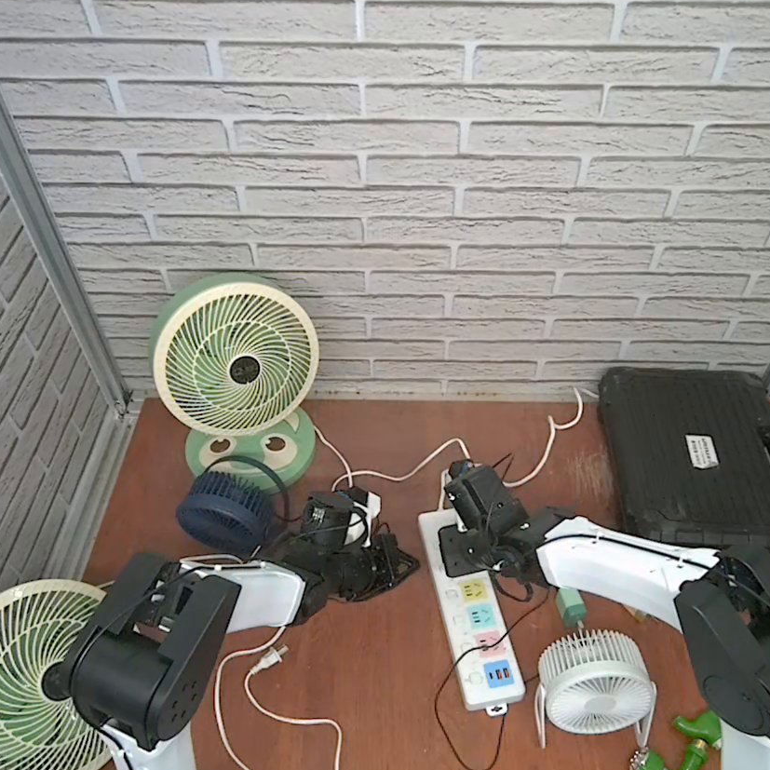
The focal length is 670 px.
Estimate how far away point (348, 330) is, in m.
1.15
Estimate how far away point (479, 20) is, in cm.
79.4
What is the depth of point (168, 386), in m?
0.92
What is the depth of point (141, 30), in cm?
80.4
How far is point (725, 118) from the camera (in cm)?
88.7
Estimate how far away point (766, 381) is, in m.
1.20
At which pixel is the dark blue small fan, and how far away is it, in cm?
(233, 497), 104.2 cm
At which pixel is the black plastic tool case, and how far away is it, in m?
(700, 462), 1.045 m
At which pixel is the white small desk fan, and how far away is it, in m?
(592, 682), 0.771 m
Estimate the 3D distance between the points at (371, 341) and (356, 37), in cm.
46.7
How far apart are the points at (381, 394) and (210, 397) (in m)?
0.39
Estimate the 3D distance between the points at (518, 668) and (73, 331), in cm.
87.5
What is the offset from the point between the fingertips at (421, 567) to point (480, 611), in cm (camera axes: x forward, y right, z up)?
-1.5, 8.2, -5.8
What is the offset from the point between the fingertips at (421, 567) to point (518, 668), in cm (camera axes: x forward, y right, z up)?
-6.6, 12.5, -12.2
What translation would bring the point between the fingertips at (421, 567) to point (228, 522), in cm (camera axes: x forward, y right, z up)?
-1.4, -26.8, 6.4
